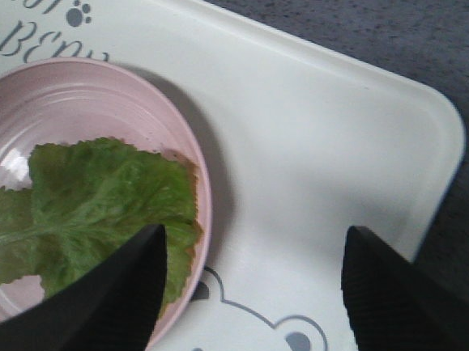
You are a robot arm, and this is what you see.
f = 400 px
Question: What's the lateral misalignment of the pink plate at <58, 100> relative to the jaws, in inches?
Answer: My estimate is 5.3 in to the left.

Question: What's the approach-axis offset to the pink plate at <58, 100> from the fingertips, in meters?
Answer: About 0.175 m along the axis.

